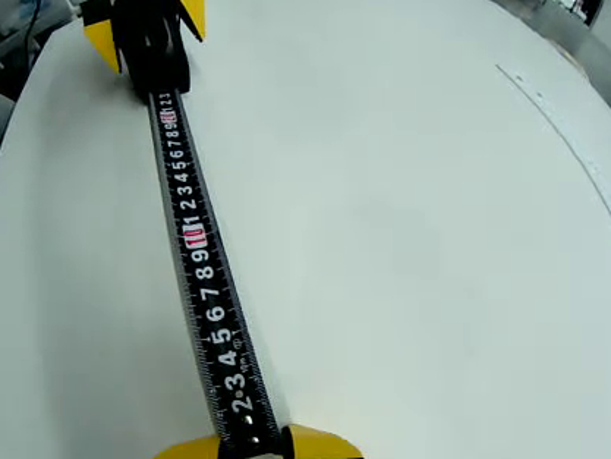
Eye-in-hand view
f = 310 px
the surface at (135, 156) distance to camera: 18 cm
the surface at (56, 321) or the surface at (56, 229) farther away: the surface at (56, 229)
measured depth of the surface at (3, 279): 13 cm
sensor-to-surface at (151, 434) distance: 10 cm
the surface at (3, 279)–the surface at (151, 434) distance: 15 cm
